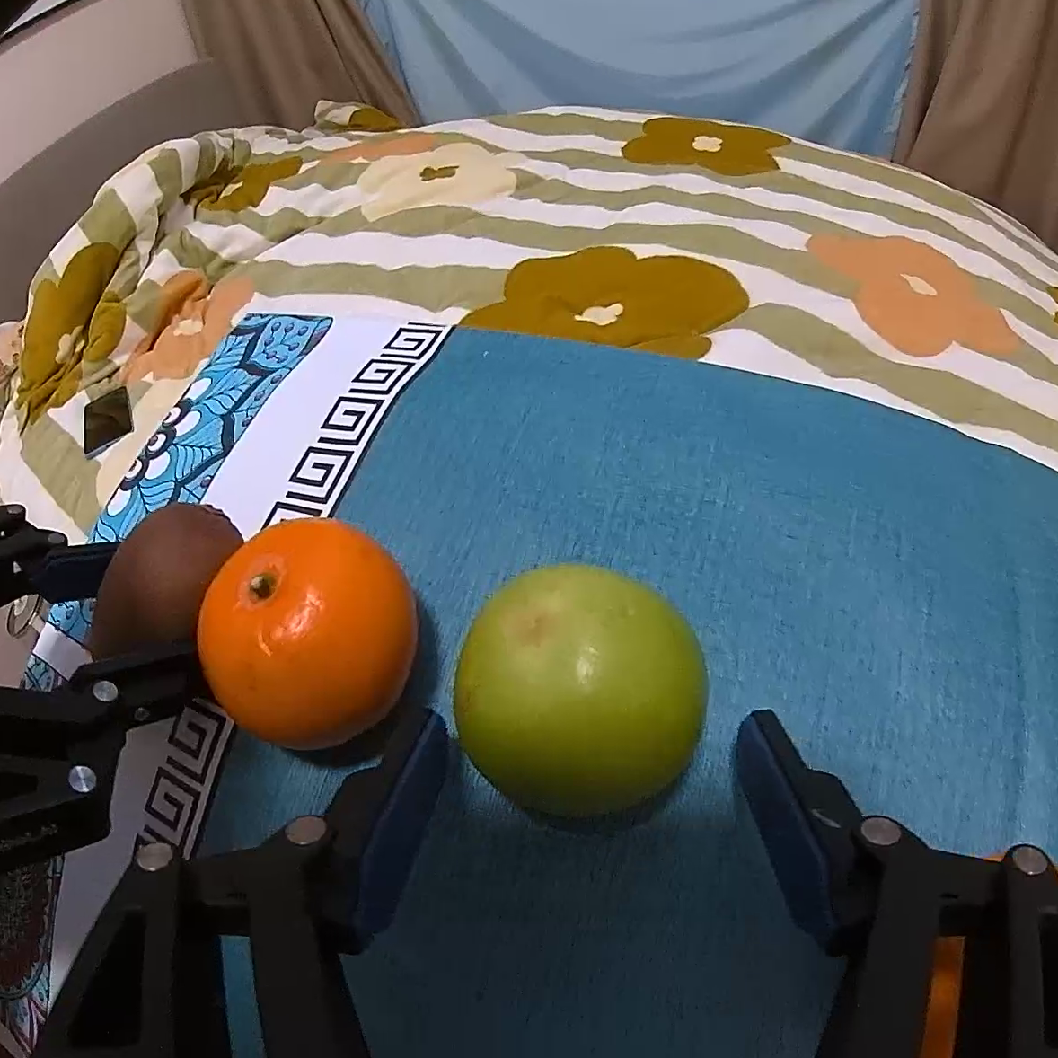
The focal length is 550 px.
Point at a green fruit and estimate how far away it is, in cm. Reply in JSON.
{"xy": [579, 686], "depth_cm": 9.2}
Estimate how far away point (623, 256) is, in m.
0.53
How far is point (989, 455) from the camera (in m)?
0.17
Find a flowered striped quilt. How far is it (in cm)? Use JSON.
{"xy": [659, 236], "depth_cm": 55.1}
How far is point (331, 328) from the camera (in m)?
0.21
